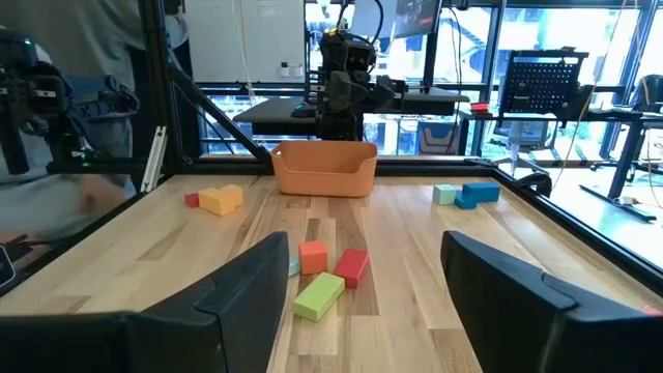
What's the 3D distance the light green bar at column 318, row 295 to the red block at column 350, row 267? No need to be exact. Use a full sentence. A string stretched from the light green bar at column 318, row 295 to the red block at column 350, row 267 would measure 6 centimetres.
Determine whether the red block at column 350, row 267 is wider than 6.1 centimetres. no
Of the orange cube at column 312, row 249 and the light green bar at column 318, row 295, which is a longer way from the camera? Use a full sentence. Of the two, the orange cube at column 312, row 249 and the light green bar at column 318, row 295, the farther is the orange cube.
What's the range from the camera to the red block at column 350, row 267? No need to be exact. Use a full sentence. In this image, the depth of the red block at column 350, row 267 is roughly 40 centimetres.
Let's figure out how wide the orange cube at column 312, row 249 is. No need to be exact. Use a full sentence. A grasp on the orange cube at column 312, row 249 requires a jaw opening of about 3 centimetres.
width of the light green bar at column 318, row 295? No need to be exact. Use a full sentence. In reality, the light green bar at column 318, row 295 is 3 centimetres wide.
